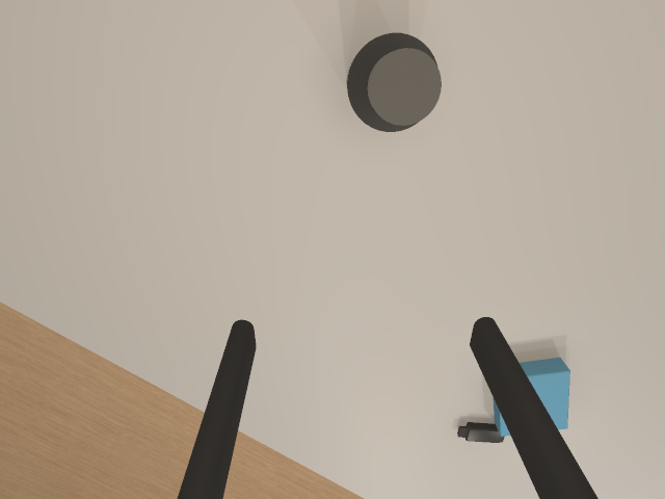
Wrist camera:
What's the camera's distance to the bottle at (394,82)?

16.6 centimeters

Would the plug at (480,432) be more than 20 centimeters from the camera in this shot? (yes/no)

Yes

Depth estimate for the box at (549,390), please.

39.6 centimeters

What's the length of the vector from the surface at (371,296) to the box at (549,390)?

20.1 centimeters

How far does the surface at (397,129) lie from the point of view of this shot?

21.3 centimeters

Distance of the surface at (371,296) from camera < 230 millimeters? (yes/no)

No

